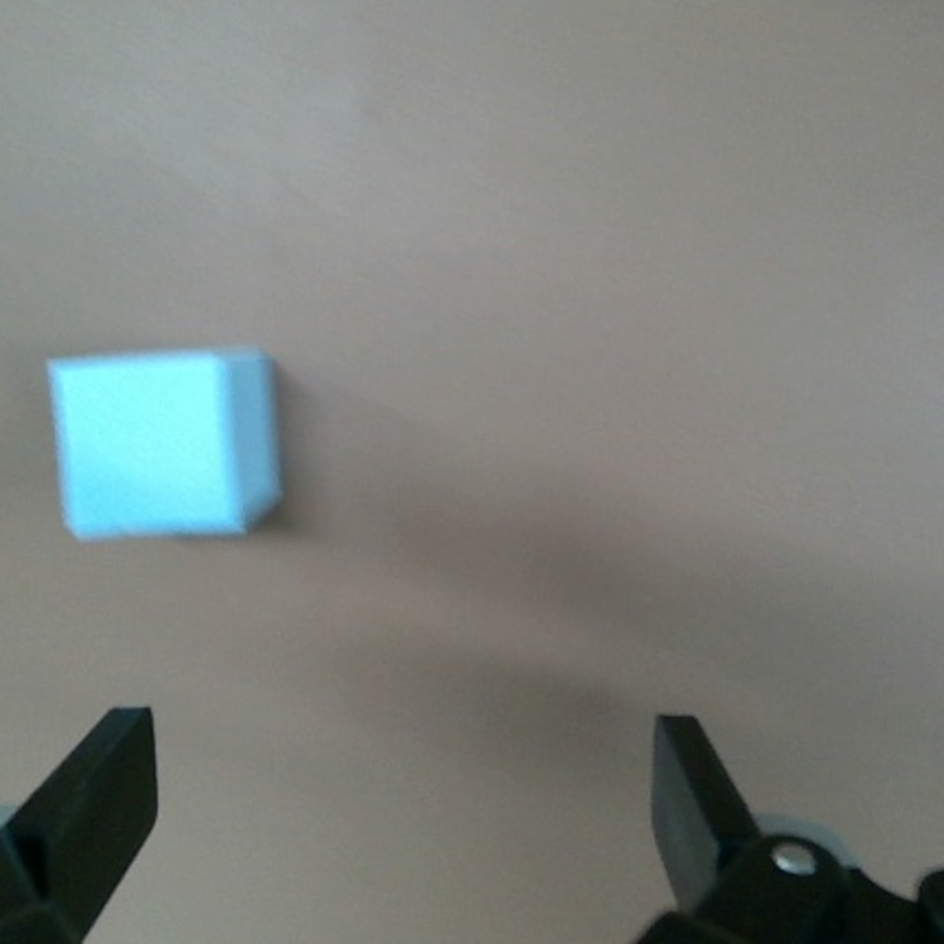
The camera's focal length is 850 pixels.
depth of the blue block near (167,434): 11.8 inches
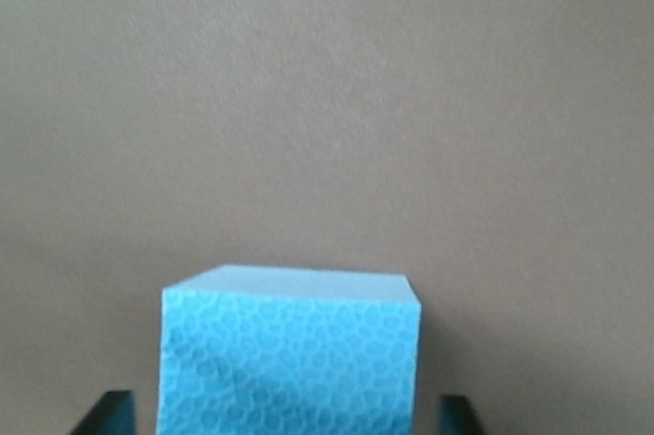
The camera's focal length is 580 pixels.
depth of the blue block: 5.2 inches
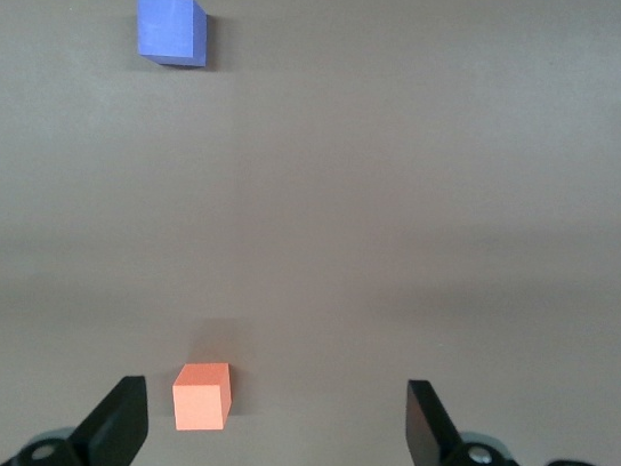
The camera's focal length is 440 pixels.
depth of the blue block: 18.4 inches
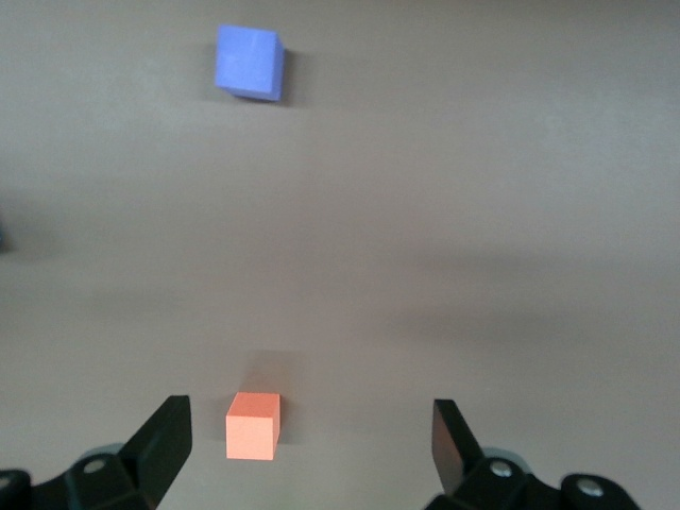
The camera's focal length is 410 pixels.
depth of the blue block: 16.8 inches
